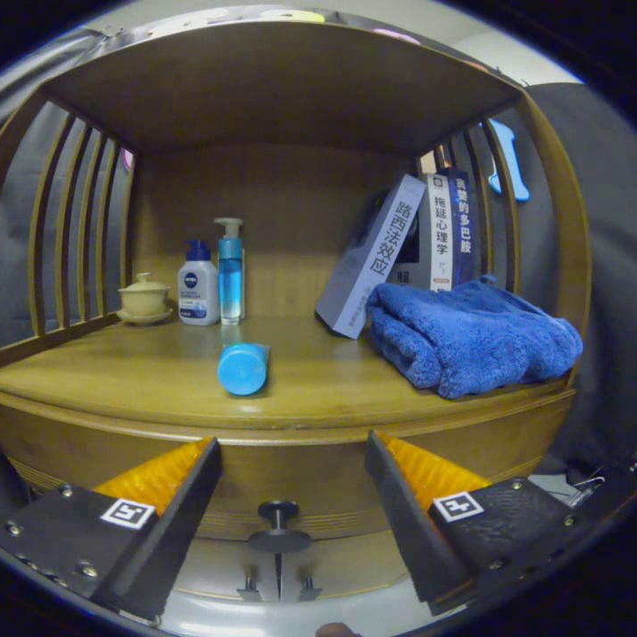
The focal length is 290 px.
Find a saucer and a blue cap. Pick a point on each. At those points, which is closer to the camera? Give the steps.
Saucer: pixel (149, 319), depth ≈ 40.1 cm
Blue cap: pixel (244, 356), depth ≈ 18.0 cm
Comparison: 18.0 < 40.1
Closer to the camera: blue cap
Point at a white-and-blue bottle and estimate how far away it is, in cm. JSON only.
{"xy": [228, 244], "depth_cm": 40.3}
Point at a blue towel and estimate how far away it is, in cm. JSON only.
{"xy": [468, 339], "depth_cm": 17.1}
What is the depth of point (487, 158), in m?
0.26
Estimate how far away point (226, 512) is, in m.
0.15
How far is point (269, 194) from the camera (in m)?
0.46
